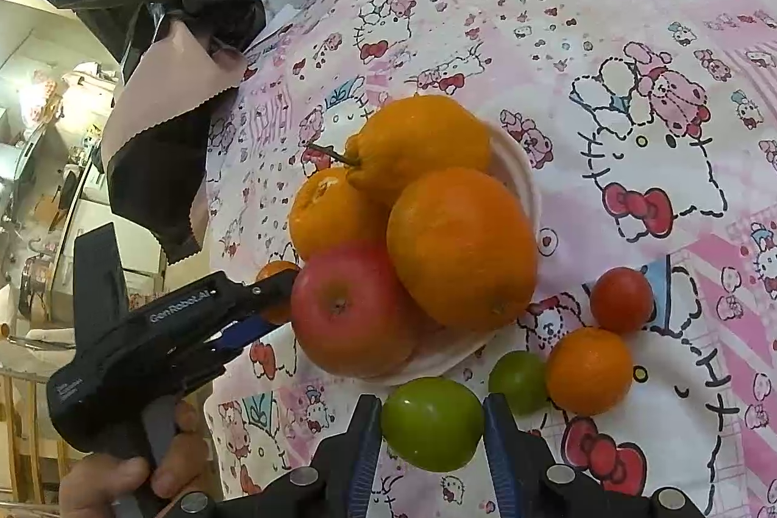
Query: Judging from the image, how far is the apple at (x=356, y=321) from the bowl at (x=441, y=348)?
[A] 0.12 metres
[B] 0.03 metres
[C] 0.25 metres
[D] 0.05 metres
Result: [D] 0.05 metres
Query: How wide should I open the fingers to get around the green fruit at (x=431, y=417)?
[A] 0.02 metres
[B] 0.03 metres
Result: [B] 0.03 metres
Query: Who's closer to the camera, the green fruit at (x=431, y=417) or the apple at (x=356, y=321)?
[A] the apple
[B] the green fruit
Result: [B] the green fruit
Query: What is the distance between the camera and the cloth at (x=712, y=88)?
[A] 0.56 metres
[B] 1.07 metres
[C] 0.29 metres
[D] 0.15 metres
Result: [D] 0.15 metres
